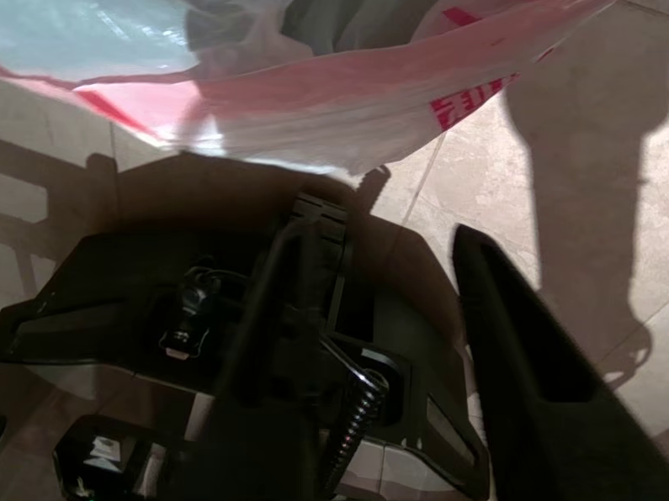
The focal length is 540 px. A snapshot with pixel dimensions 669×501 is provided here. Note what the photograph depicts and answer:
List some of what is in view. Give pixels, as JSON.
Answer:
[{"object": "bag", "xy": [354, 82]}]

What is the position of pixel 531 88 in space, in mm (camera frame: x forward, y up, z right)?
(402, 121, 147)

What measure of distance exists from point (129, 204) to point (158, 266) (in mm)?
125

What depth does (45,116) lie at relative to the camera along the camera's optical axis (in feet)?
1.696

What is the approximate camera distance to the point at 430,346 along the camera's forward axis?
22.86 inches

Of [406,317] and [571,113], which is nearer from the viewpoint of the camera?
[571,113]

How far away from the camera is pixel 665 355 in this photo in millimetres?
585

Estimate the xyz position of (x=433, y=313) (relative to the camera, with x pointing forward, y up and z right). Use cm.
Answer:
(61.1, -7.2, 11.2)

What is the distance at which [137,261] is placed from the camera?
503mm

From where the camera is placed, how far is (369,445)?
1.309 feet

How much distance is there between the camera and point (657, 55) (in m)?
0.366

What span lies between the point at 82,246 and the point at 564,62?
1.587 ft

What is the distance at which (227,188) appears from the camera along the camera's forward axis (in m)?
0.539

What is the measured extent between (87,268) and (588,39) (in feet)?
1.535

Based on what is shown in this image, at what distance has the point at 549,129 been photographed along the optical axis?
16.63 inches

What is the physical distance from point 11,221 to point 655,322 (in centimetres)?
71.9
